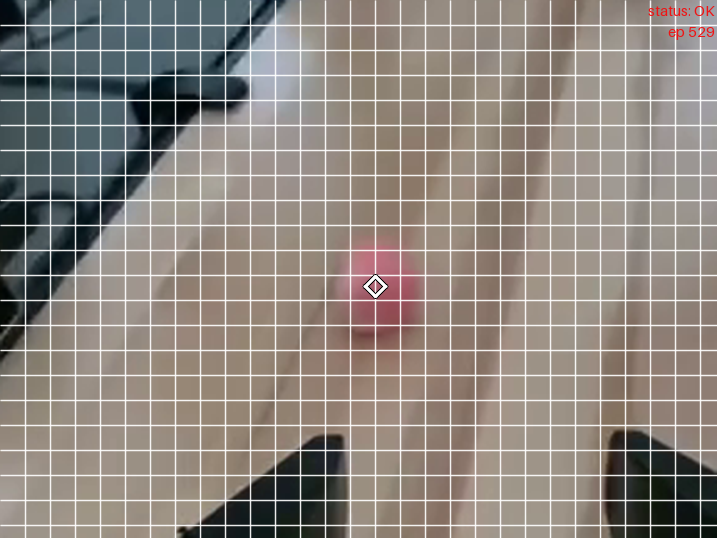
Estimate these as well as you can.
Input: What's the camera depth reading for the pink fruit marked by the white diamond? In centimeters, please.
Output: It's roughly 28.9 cm from the lens.
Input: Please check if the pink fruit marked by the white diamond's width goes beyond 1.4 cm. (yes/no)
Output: Yes
